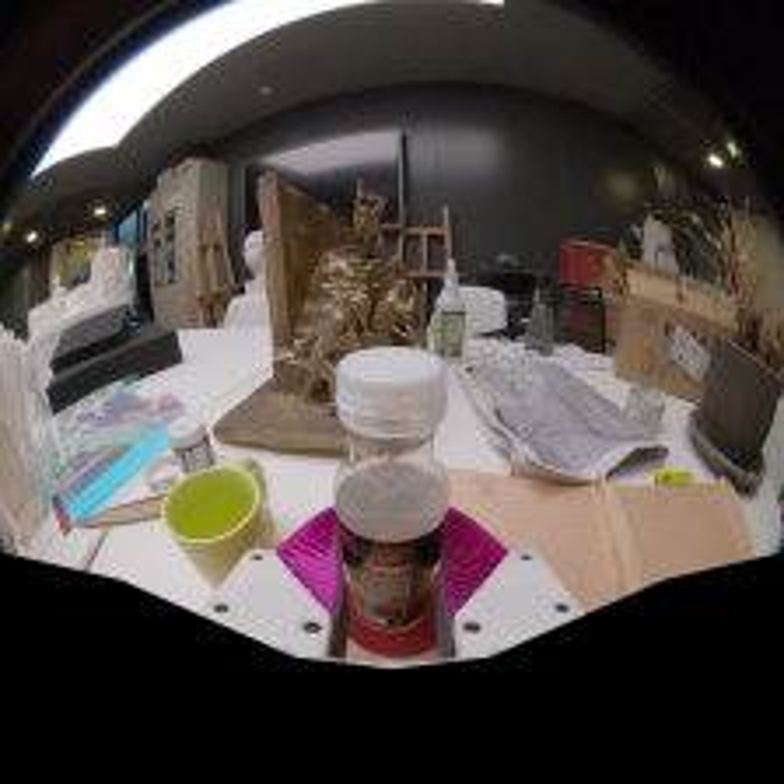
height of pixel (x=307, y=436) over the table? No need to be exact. 3cm
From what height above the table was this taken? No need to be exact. 23cm
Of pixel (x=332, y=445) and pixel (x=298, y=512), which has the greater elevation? pixel (x=332, y=445)
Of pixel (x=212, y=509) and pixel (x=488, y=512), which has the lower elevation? pixel (x=488, y=512)
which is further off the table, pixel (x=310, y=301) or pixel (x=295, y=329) pixel (x=310, y=301)
